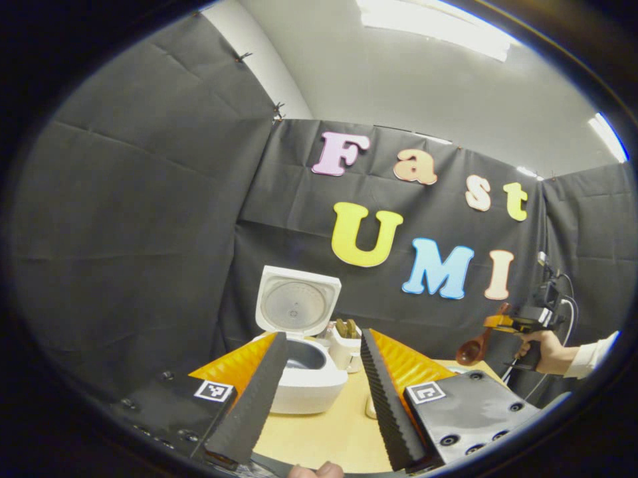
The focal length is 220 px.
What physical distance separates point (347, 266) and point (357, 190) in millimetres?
456

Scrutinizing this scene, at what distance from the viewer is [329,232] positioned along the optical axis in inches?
42.38

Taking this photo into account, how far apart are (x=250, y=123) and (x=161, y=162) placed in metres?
0.64

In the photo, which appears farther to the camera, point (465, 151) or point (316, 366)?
point (465, 151)

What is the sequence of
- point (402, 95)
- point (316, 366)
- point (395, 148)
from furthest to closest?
point (402, 95)
point (395, 148)
point (316, 366)

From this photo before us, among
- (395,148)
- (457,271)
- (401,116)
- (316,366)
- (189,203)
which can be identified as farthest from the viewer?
(401,116)

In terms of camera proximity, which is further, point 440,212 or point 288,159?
point 288,159

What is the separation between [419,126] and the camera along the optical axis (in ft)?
7.56

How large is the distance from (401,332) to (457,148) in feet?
4.34

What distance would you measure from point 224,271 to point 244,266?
0.381 ft

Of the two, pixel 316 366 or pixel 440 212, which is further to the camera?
pixel 440 212

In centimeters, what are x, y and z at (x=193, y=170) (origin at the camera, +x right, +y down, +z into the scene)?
(-54.7, -33.9, 76.1)

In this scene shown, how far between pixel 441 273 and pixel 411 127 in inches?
100.14

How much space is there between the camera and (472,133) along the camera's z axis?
6.296ft

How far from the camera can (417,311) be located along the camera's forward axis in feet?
3.18

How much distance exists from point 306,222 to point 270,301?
0.58m

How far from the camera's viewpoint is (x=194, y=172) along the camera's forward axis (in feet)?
2.53

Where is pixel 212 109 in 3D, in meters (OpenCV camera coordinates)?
(-0.508, -0.696, 0.735)

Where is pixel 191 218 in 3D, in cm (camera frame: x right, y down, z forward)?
(-56.2, -10.3, 81.0)

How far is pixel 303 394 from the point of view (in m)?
0.35

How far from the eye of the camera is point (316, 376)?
1.353 feet

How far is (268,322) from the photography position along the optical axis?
2.065ft

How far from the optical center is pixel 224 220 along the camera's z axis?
1.02 m
